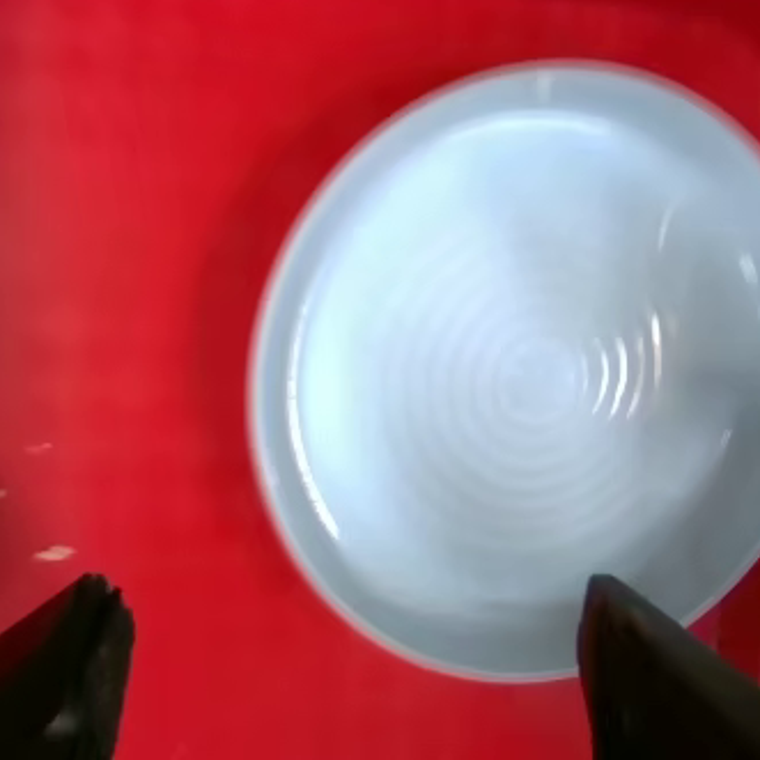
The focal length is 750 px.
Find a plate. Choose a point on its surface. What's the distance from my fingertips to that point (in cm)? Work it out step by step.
Where the fingertips would meet: at (347, 612), depth ≈ 9.5 cm
Plate: at (540, 370), depth ≈ 24.0 cm
Ahead = object depth − fingertip depth = 24.0 − 9.5 = 14.5 cm
Right of the fingertips ≈ 6.1 cm
Down from the fingertips ≈ -2.7 cm
Total distance = √(ahead² + right² + down²) = √(14.5² + 6.1² + (-2.7)²) = 16.0 cm
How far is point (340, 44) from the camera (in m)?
0.213
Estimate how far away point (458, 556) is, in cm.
24.2
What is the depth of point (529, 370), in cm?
23.9
